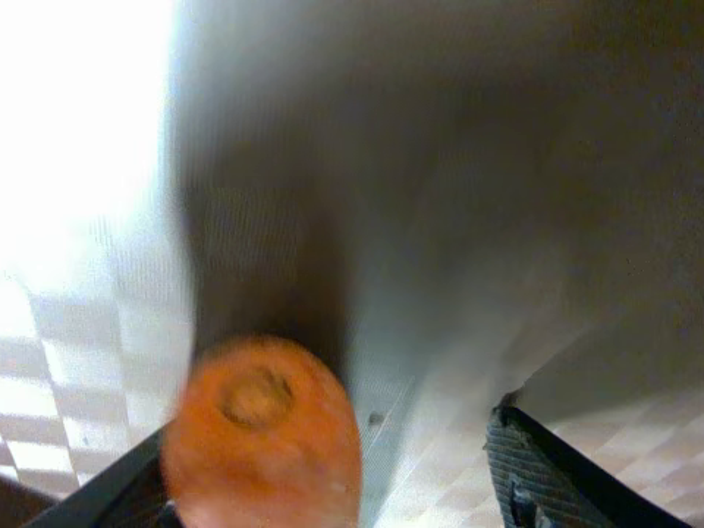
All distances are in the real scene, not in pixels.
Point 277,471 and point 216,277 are 3 centimeters apart.
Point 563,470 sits 7 centimeters from the camera.
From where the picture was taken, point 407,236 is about 7 centimeters away.
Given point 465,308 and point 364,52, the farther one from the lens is point 465,308.
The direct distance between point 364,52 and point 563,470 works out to 6 centimeters.
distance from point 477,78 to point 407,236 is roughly 2 centimeters
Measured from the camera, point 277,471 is 7 centimeters away.
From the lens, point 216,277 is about 7 centimeters away.
